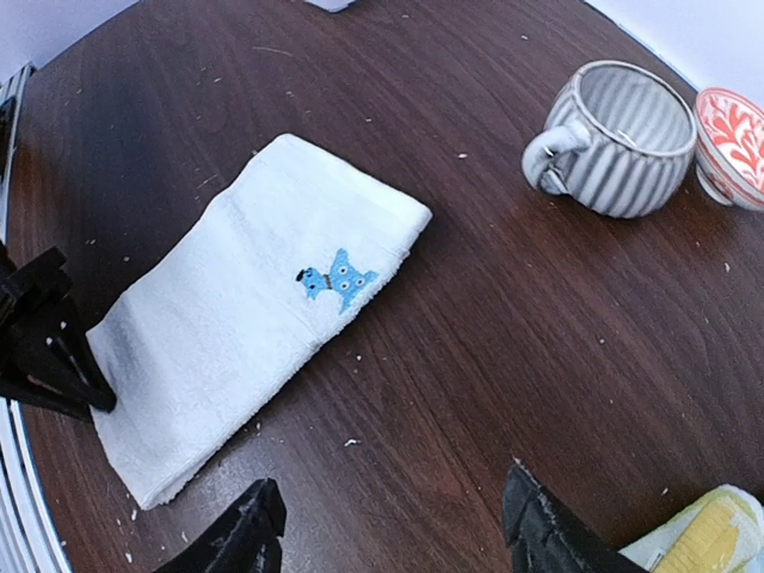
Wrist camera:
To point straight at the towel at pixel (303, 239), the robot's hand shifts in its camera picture up.
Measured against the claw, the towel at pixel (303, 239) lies left.
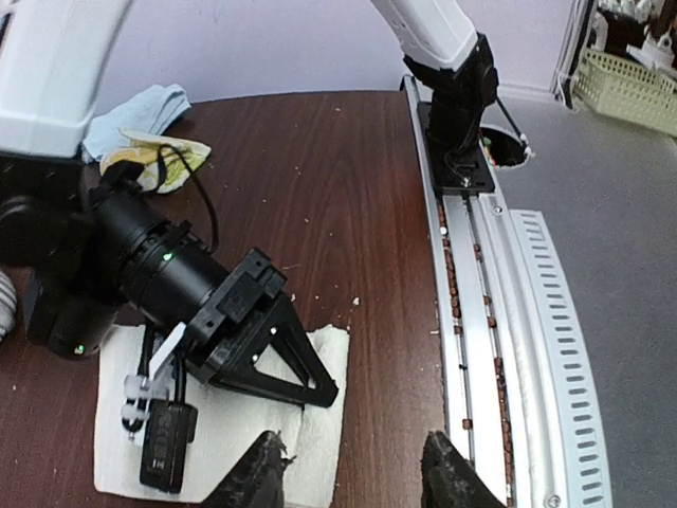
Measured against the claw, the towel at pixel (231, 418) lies left.
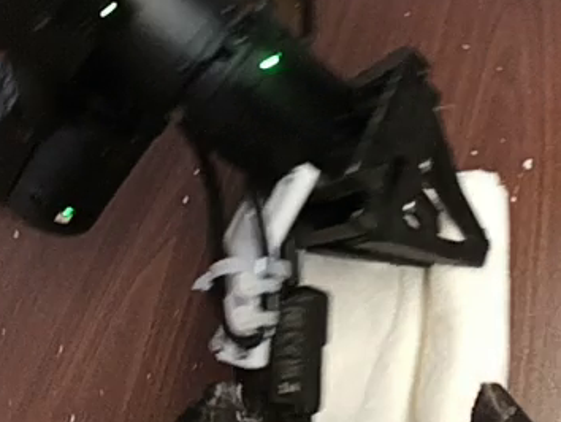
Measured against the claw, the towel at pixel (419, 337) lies right.
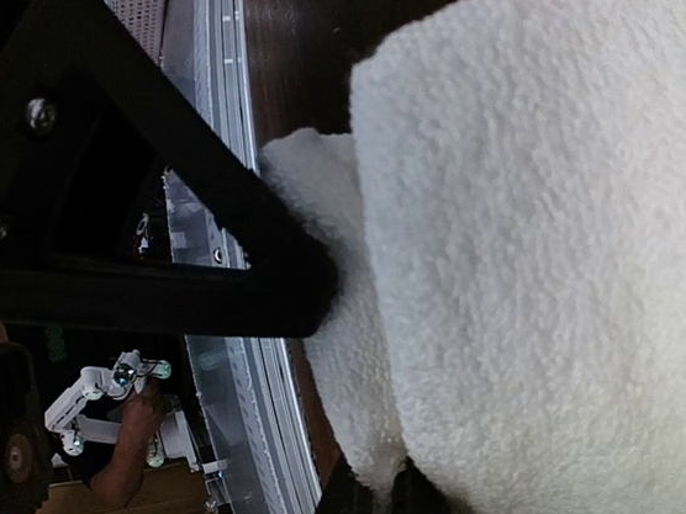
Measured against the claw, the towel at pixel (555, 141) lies right.
